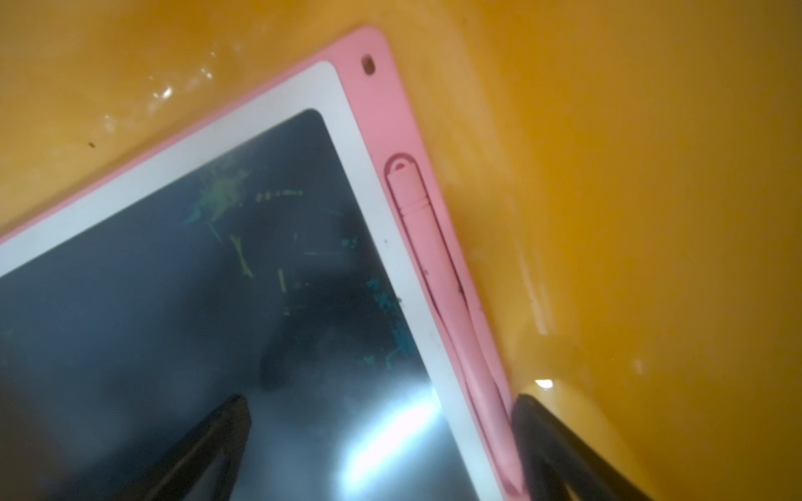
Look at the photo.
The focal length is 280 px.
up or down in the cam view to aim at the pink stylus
up
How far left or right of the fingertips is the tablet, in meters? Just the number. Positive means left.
0.043
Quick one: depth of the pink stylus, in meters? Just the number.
0.084
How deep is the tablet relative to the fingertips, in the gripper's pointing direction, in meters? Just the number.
0.017
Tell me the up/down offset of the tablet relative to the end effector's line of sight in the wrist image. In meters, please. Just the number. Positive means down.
-0.042
